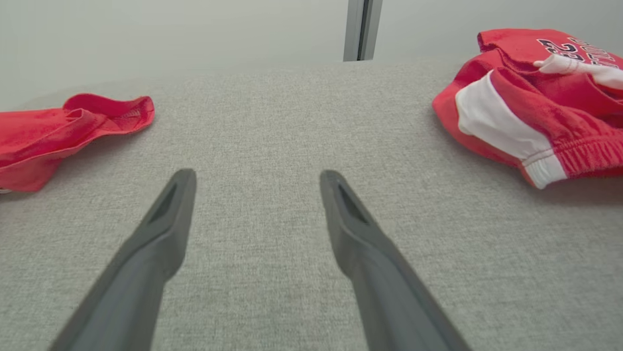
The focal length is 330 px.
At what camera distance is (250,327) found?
0.152m

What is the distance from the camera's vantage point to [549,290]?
170 mm

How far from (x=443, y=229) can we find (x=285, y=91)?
0.644ft

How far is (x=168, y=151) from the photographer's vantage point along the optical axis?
241 mm

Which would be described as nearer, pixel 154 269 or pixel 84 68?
pixel 154 269

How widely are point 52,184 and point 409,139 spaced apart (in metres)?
0.270

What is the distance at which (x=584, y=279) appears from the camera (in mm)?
175

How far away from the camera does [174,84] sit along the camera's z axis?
0.336 metres

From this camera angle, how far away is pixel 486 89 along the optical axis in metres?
0.214

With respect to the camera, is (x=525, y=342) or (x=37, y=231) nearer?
(x=525, y=342)

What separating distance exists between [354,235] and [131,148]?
0.749ft

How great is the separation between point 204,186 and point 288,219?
0.064 m

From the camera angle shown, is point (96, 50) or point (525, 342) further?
point (96, 50)

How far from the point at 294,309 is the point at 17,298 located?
15.0cm

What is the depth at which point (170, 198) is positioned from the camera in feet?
0.283

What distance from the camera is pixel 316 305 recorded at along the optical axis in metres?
0.160

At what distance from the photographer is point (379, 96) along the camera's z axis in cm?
30.7

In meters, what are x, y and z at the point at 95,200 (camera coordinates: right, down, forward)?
(-0.147, 0.018, 0.204)

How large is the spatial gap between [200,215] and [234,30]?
51.7 cm

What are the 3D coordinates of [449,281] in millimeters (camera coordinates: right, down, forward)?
(67, 52, 171)

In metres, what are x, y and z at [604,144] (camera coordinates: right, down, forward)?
(0.157, -0.017, 0.187)

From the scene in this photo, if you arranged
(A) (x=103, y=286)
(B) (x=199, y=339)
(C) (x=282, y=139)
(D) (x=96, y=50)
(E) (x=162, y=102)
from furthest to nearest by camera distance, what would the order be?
(D) (x=96, y=50) > (E) (x=162, y=102) > (C) (x=282, y=139) > (B) (x=199, y=339) > (A) (x=103, y=286)

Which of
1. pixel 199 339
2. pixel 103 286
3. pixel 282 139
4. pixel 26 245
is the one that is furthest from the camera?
pixel 282 139
